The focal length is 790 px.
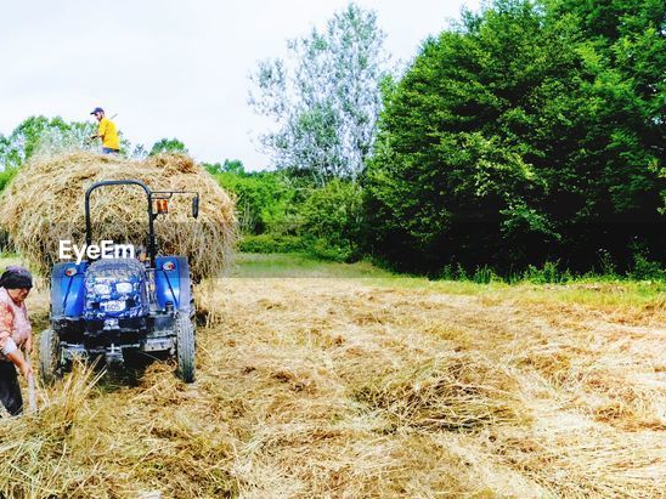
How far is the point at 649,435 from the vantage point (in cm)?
544

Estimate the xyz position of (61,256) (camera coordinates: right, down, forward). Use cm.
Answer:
(-304, 8, 865)

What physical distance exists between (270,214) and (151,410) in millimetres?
43857

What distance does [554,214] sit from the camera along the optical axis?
21.7m

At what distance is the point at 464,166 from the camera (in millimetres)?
22176

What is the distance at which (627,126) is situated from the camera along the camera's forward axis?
20.5 m

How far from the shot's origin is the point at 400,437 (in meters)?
5.63

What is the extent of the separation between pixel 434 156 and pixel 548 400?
57.6 ft

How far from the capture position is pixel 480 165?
69.1ft

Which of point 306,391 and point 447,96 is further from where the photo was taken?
point 447,96

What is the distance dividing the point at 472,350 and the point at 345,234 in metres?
24.2

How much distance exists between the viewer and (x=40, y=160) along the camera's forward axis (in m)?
9.96

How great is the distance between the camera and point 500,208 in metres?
22.6

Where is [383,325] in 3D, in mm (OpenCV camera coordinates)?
(705, 1097, 11421)

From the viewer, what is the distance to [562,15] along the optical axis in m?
23.9

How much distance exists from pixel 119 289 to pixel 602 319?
23.4 feet

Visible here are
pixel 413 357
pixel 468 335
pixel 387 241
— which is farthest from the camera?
pixel 387 241

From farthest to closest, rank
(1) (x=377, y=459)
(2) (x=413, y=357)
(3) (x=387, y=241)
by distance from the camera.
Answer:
(3) (x=387, y=241) > (2) (x=413, y=357) > (1) (x=377, y=459)

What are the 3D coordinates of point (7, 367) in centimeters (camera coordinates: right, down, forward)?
(-230, 83, 544)

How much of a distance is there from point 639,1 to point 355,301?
13.6 metres

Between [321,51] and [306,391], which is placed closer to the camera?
[306,391]

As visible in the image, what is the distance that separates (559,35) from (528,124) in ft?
8.98

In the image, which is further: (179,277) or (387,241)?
(387,241)
